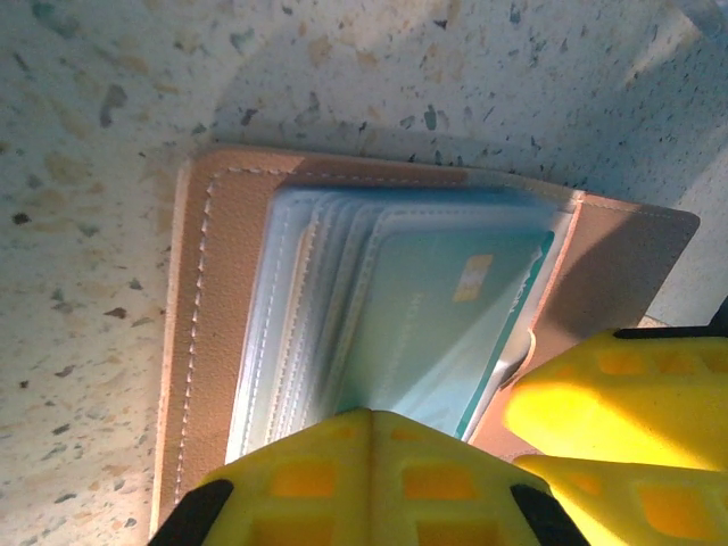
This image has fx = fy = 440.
The teal credit card near 444,320 is how far from the camera? Round it.
Answer:
Roughly 9 cm
The spot at pixel 559,378 is how far from the camera? Round it.
Answer:
Roughly 11 cm
The spot at pixel 184,243 is how far from the camera? Round it.
Answer:
Roughly 6 cm
